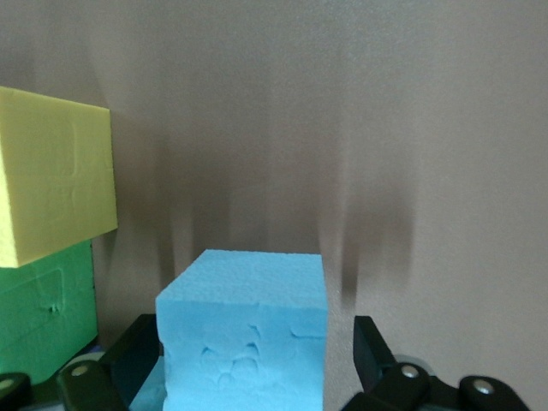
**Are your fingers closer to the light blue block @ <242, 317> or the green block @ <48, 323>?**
The light blue block

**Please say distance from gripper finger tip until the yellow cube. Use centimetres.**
10.6 centimeters

